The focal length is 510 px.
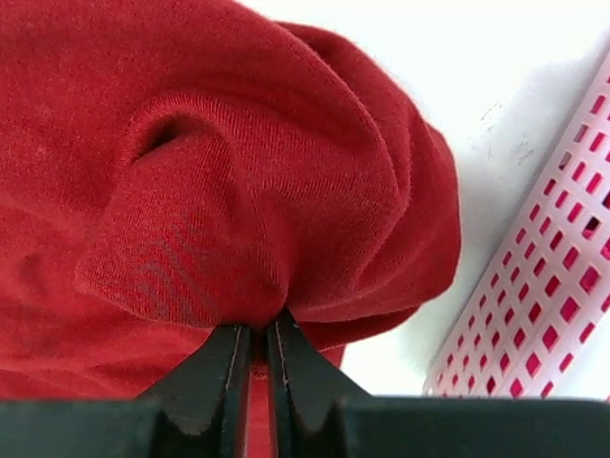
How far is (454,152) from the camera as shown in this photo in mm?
209

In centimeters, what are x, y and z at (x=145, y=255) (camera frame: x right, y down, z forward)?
(-3.8, 0.6, 11.8)

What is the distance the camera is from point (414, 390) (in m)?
0.26

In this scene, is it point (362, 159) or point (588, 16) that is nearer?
point (362, 159)

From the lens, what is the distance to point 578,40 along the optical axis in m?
0.20

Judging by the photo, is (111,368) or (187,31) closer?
(187,31)

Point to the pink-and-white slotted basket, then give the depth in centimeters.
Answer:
(575, 232), 16.4 centimeters

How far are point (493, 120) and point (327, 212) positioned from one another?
0.356 ft

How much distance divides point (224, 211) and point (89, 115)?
0.168 ft

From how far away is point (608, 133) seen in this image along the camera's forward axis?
0.17 metres

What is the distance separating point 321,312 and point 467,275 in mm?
107

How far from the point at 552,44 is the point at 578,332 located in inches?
4.39

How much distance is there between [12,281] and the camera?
17.9 cm

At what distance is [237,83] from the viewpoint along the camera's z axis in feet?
0.41

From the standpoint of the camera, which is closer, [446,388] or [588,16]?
[588,16]

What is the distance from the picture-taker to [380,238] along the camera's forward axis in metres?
0.14

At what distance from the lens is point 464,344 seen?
0.724 ft

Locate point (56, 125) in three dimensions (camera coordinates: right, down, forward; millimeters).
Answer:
(-70, -29, 139)
